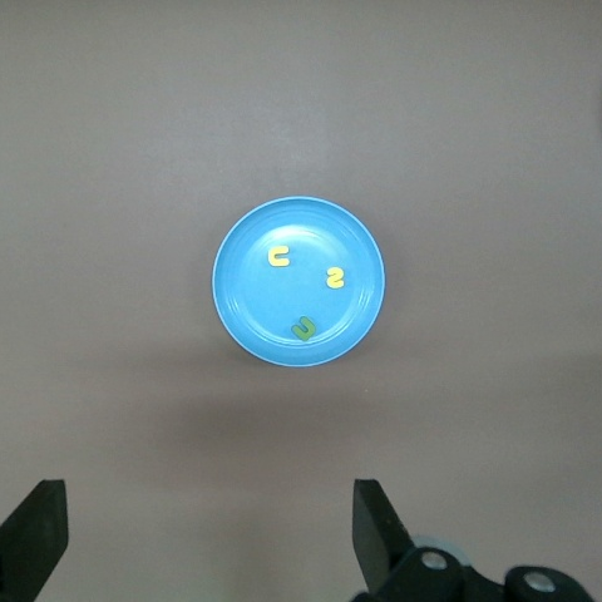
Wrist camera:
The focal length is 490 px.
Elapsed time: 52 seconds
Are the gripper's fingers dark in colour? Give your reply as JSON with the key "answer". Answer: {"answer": "yes"}
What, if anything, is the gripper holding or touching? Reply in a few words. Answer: Nothing at all
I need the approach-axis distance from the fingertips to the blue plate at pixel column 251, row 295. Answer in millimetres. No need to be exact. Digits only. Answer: 424
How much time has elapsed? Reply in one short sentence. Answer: The elapsed time is 52 seconds.
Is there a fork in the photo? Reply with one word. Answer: No
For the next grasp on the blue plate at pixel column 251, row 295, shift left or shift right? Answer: right
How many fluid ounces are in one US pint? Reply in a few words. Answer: 16 fluid ounces
